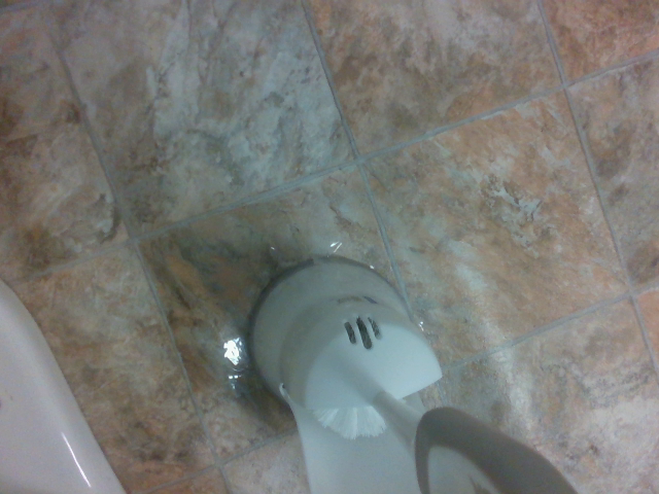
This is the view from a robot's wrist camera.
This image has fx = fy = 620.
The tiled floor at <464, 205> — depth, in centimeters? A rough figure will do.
That's 55 cm.
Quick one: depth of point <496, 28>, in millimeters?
Point <496, 28> sits about 548 mm away.
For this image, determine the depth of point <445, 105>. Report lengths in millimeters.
Depth: 545 mm.
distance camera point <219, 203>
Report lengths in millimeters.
Looks like 524 mm.
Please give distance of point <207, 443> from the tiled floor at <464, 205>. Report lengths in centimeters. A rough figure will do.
Roughly 30 cm.
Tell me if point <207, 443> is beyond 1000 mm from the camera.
no
